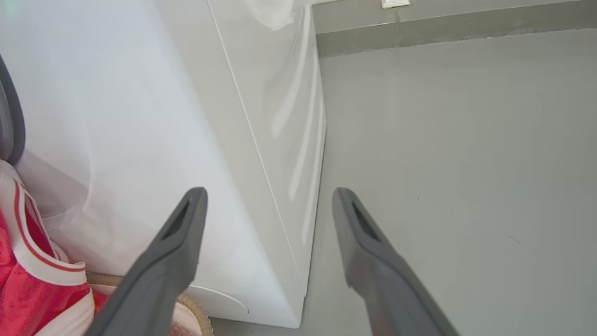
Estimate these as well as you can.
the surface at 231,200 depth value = 23 centimeters
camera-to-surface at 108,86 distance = 17 centimeters
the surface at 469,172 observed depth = 60 centimeters
